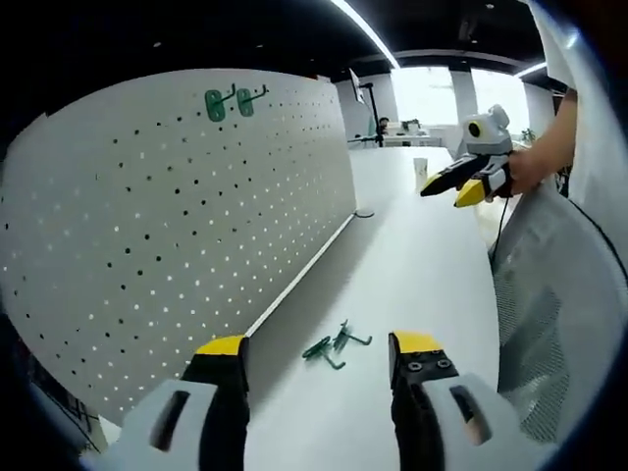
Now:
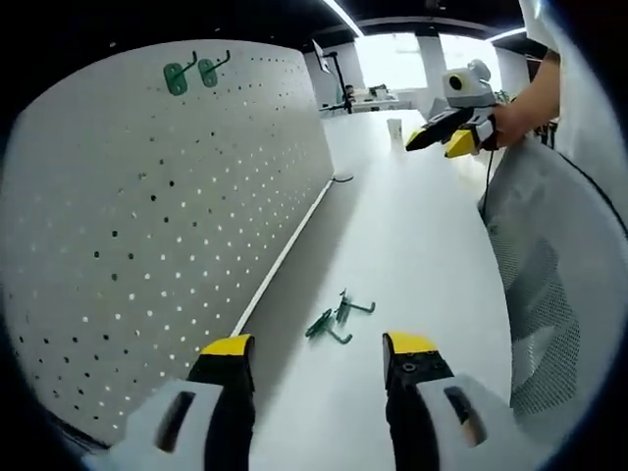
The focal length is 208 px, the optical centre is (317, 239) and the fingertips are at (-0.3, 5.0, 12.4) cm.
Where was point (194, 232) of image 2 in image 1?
[218, 247]
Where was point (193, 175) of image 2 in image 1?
[223, 197]
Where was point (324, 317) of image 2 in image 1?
[323, 342]
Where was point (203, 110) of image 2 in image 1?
[238, 137]
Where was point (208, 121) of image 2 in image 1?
[242, 148]
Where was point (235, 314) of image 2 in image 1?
[242, 326]
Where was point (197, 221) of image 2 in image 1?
[222, 238]
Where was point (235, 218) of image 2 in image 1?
[255, 241]
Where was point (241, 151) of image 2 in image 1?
[269, 180]
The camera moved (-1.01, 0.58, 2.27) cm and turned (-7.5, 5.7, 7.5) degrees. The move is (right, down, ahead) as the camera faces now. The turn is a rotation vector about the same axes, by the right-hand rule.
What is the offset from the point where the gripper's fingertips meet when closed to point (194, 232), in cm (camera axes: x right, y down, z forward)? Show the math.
Same point in image 1: (218, 247)
Lens distortion: too large to triangulate
Depth: about 19.6 cm
Right of the camera: about -13.1 cm
Down from the camera: about -0.8 cm
From the fingertips = (right, down, depth) - fingertips = (-13.1, -0.8, 19.6) - (-0.3, 5.0, 12.4) = (-12.8, -5.8, 7.2) cm
Between the fingers? no
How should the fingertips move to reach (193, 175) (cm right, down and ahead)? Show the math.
Same point in image 1: (223, 197)
Lens distortion: too large to triangulate
Depth: about 18.7 cm
Right of the camera: about -13.2 cm
Down from the camera: about -6.9 cm
From the fingertips = (right, down, depth) - fingertips = (-13.2, -6.9, 18.7) - (-0.3, 5.0, 12.4) = (-12.9, -11.9, 6.3) cm
Between the fingers? no
